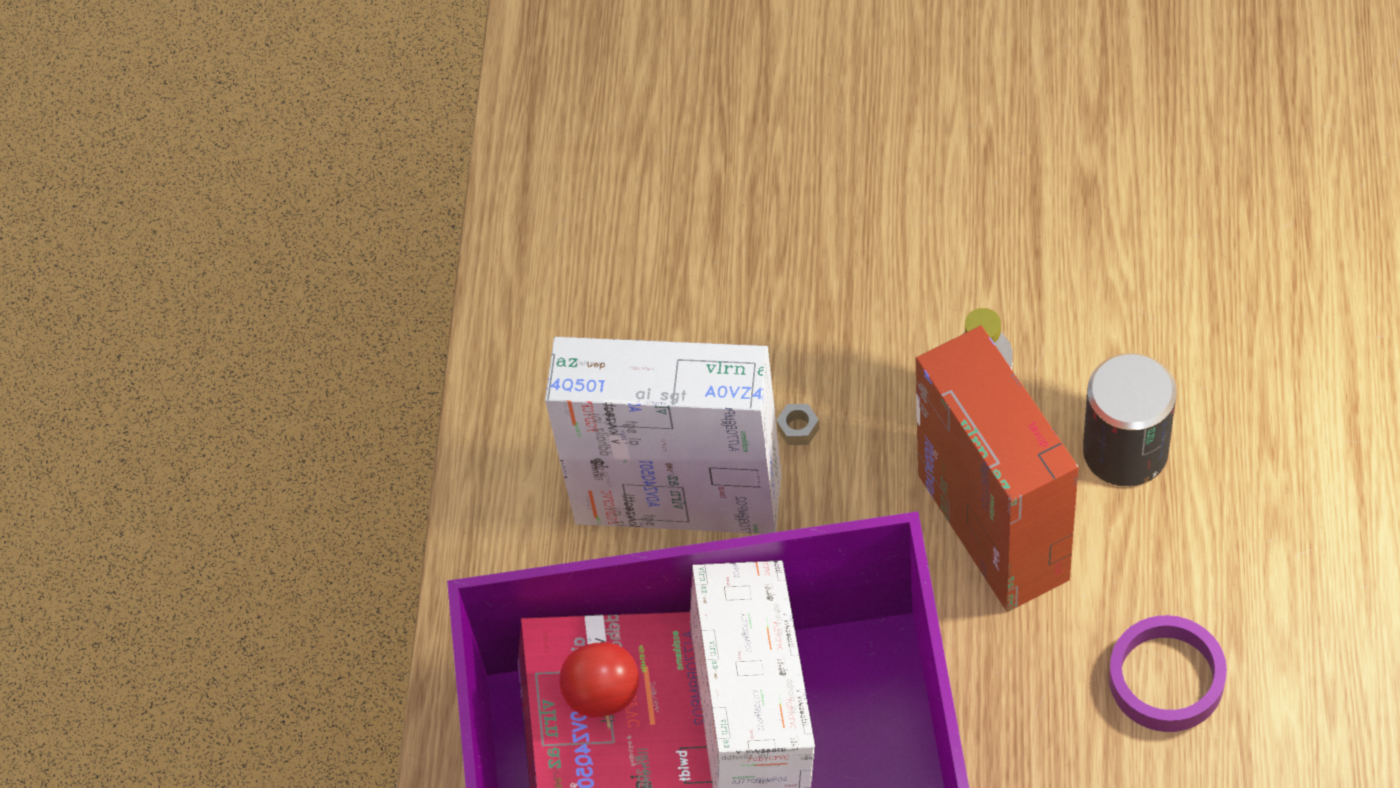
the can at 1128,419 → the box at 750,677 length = 0.41 meters.
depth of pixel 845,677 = 2.42 meters.
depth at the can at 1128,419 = 2.40 meters.
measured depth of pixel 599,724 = 2.29 meters.
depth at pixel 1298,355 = 2.55 meters.
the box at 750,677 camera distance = 2.23 meters.
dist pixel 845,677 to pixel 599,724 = 0.24 meters.
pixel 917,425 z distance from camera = 2.44 meters.
